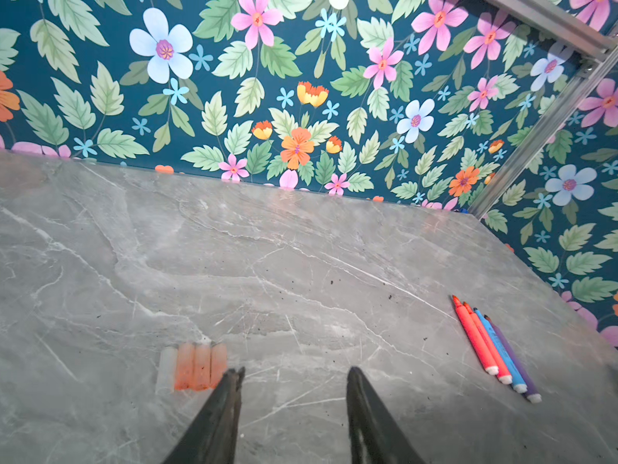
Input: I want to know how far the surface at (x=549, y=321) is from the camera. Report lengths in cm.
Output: 50.9 centimetres
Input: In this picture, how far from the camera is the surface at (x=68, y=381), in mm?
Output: 209 millimetres
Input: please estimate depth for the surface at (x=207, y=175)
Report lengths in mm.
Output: 523 millimetres
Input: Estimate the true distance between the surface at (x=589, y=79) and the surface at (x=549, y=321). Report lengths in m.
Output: 0.504 metres
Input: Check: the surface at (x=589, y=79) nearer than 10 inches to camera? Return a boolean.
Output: false
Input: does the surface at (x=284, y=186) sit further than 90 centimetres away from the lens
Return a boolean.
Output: false
